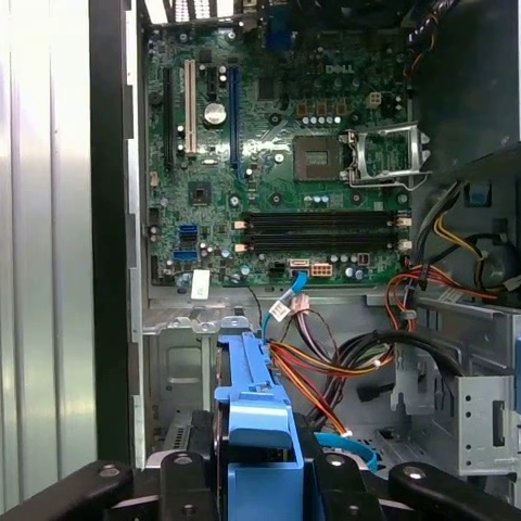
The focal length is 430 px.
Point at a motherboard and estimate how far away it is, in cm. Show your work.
Pixel: (255, 203)
Endpoints: (277, 41), (277, 283)
Size in pixels = 283 − 41 = 242 px
True size ≈ 22.2 cm
Depth = focal length × true size ÷ size in pixels = 430 × 22.2 ÷ 242 = 39.4 cm
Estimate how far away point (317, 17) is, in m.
0.339
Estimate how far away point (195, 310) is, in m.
0.371
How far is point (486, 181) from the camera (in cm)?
40.4
